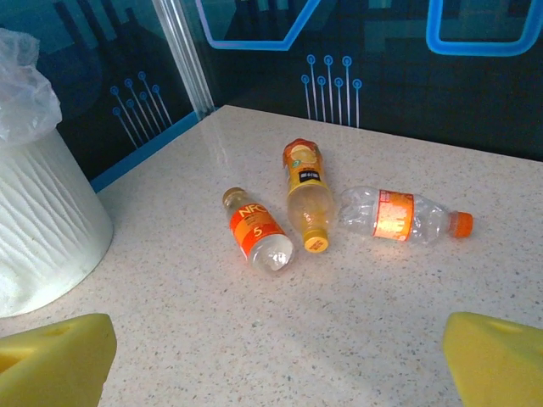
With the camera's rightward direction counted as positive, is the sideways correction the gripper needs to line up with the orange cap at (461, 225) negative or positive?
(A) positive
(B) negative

(A) positive

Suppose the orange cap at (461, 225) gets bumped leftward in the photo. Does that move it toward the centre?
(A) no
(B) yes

(B) yes

